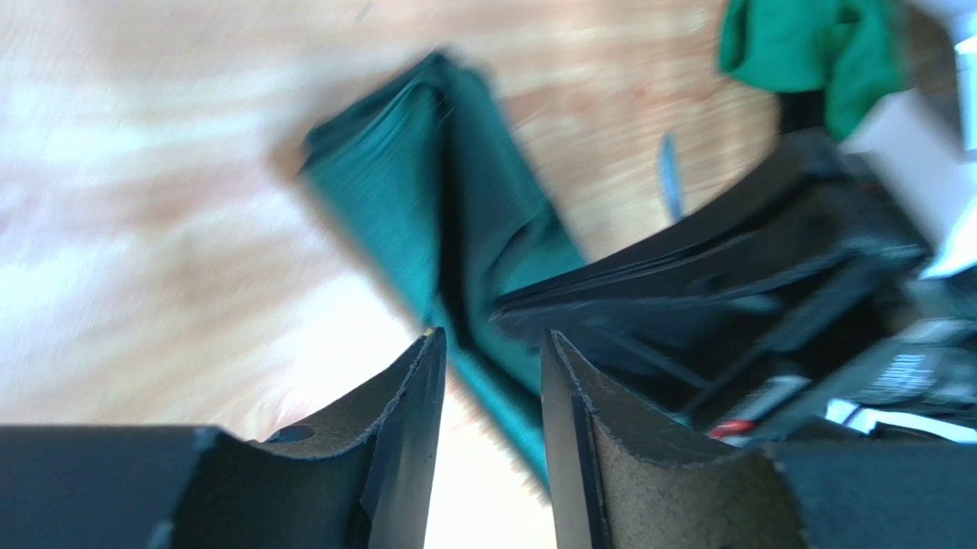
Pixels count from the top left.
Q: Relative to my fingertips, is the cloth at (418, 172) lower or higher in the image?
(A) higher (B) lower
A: A
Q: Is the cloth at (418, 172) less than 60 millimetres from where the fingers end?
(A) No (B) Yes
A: A
